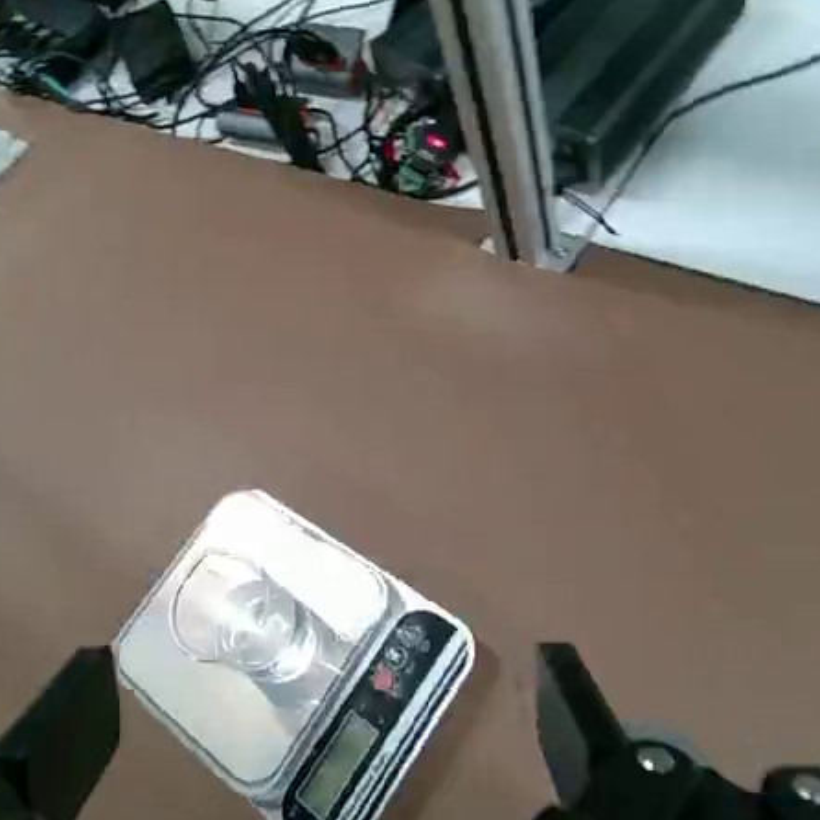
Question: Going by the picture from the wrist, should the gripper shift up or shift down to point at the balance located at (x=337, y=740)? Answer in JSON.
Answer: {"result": "down"}

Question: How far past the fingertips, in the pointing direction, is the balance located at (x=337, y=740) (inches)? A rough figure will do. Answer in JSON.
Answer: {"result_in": 9}

